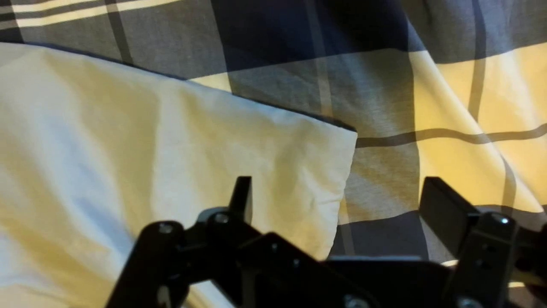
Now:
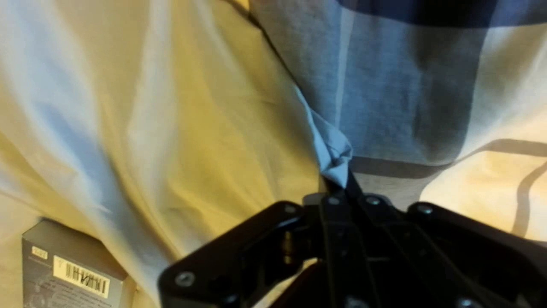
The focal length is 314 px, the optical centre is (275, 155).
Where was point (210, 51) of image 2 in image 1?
[208, 133]
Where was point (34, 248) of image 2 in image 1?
out of view
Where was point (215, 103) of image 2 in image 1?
[217, 169]
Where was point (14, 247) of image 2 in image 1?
out of view
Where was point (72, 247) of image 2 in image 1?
out of view
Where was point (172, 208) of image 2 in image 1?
hidden
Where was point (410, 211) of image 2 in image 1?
on the gripper
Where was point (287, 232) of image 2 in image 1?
on the gripper
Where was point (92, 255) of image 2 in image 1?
out of view
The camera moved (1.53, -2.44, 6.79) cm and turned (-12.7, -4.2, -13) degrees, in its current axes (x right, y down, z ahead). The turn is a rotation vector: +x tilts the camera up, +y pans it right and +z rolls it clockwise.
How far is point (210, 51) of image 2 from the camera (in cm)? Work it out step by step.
Match in image 1: (208, 133)
Lens distortion: small
Without the rotation = (208, 133) rotated by (12.7, 4.2, 13) degrees = (244, 49)
Disparity in x = 244 − 210 = 34 px
Pixels from centre = 244 − 275 = -31 px
Depth = (focal length × move right − pixels from centre × move ahead) ÷ disparity = (314 × 1.53 − (-31) × 6.79) ÷ 34 = (480.42 − (-210.49)) ÷ 34 = 690.91 ÷ 34 = 20.3 cm
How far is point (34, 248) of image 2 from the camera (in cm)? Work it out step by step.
Match in image 1: out of view, so can't triangulate
Depth by eye ≈ 29.6 cm
